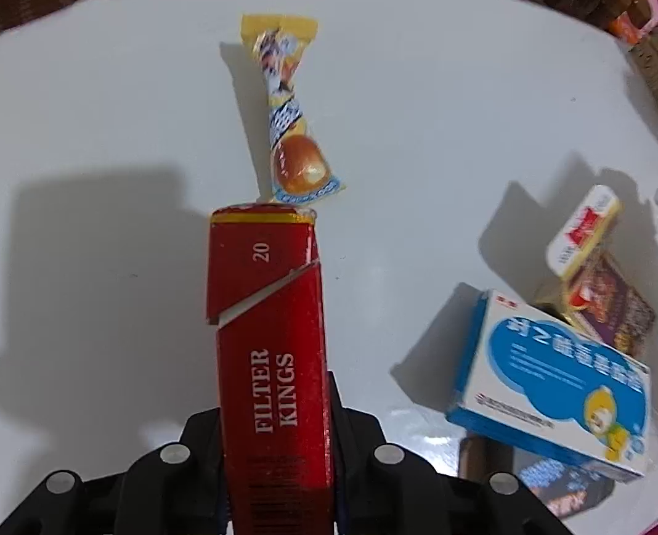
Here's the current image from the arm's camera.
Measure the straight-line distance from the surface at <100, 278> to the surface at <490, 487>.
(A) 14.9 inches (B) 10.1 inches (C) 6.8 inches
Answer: C
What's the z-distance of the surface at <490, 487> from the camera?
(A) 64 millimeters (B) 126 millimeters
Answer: A
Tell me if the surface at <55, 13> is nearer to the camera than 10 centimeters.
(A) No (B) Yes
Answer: A
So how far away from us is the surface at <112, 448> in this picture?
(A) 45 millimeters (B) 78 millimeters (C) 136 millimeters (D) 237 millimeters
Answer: C
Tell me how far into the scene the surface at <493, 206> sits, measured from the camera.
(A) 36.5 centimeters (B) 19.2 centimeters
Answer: B
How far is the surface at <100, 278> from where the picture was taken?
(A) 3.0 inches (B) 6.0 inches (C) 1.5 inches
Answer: B
